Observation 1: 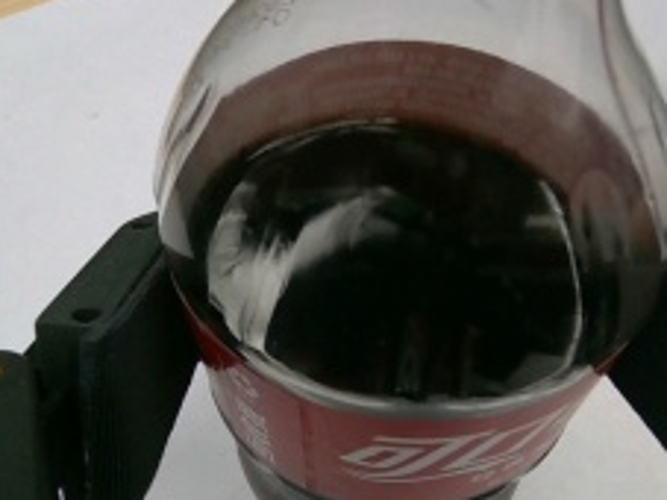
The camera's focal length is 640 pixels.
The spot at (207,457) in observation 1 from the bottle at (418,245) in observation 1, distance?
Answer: 0.166 m.
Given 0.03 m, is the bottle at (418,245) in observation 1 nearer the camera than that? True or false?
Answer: False.
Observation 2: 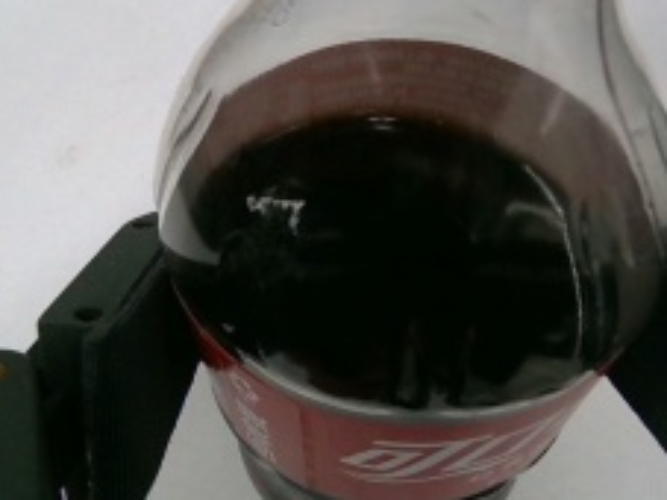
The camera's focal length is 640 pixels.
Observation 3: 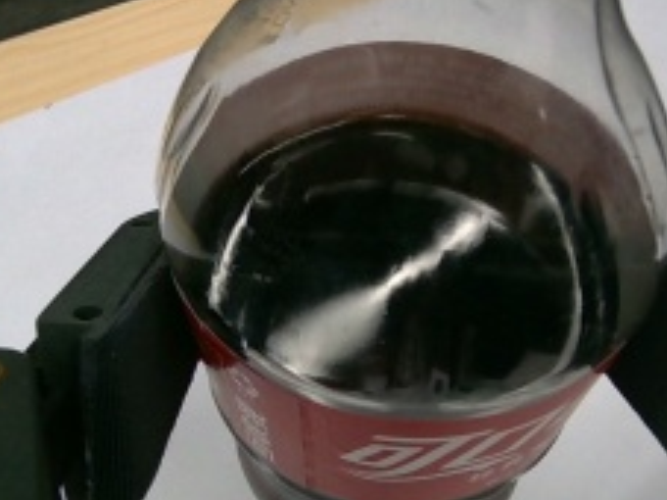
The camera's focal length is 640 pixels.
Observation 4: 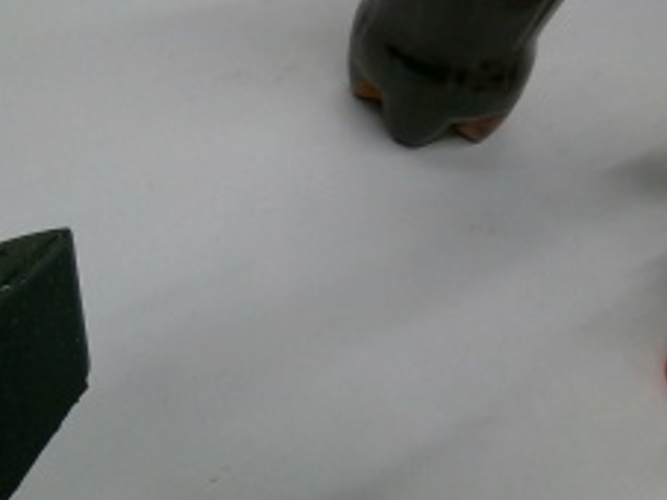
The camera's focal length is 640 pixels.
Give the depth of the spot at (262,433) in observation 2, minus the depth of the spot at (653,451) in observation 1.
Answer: -0.127 m.
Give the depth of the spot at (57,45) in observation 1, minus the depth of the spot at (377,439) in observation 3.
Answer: 0.273 m.
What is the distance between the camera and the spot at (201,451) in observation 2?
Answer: 0.194 m.
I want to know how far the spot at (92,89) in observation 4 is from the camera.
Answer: 0.214 m.
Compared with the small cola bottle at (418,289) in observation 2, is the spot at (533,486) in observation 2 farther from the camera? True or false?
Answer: True.
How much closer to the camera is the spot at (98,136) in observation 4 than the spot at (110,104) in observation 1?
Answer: 0.115 m.
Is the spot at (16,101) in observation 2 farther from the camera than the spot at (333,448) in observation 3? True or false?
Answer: True.
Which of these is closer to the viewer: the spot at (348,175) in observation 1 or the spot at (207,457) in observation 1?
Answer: The spot at (348,175) in observation 1.
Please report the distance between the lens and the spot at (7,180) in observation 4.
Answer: 0.186 m.
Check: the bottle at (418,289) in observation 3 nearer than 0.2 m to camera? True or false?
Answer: True.
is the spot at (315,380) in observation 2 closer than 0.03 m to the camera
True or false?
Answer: False.
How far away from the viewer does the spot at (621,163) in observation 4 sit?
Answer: 0.236 m.
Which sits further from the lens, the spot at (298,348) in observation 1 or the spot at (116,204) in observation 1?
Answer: The spot at (116,204) in observation 1.
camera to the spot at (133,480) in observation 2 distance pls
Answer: 0.080 m.
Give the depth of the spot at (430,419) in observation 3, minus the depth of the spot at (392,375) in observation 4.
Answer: -0.101 m.
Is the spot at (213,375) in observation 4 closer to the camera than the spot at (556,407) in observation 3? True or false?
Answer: False.
